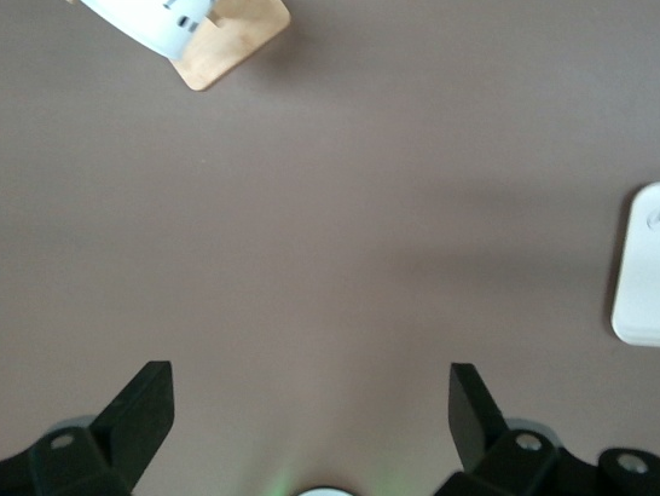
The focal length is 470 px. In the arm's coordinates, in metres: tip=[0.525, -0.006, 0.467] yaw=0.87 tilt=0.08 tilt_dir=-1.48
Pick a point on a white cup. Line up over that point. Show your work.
White cup: at (158, 3)
Spot straight below the gripper: (353, 206)
Offset right in the image ≈ -0.126 m
Offset up in the image ≈ 0.185 m
Image right, in the arm's axes = (cos(yaw), sin(yaw)) = (cos(0.87), sin(0.87)) = (0.645, 0.764)
Image up, in the arm's axes = (-sin(yaw), cos(yaw)) = (-0.764, 0.645)
Move = offset right × image right + offset up × image up = -0.126 × (0.645, 0.764) + 0.185 × (-0.764, 0.645) = (-0.223, 0.023) m
Target = tip + move = (0.525, -0.006) + (-0.223, 0.023) = (0.302, 0.017) m
Length of the move = √((-0.223)² + 0.023²) = 0.224 m
Lined up already (within 0.02 m)? 0.224 ≥ 0.02, so no
